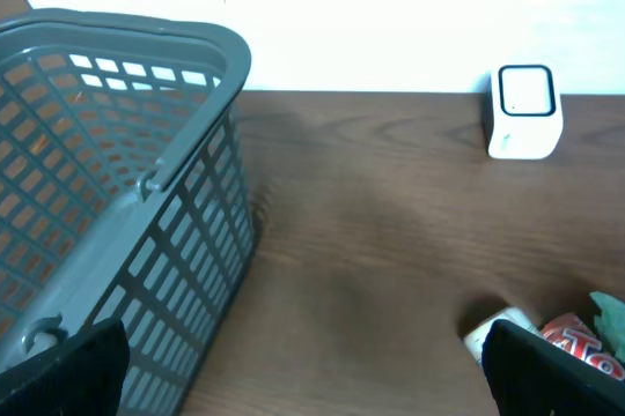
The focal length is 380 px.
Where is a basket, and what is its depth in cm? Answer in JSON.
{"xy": [93, 225], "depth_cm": 52.4}
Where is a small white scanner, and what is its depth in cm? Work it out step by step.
Pixel: (522, 105)
Endpoints: (523, 65), (523, 158)
Size in the image = 158 - 65 = 93 px
True size: about 13.2 cm
Distance from the camera = focal length * true size / size in the image = 380 * 13.2 / 93 = 53.9 cm
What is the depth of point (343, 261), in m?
0.49
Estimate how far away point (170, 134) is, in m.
0.42
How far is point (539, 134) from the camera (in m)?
0.51
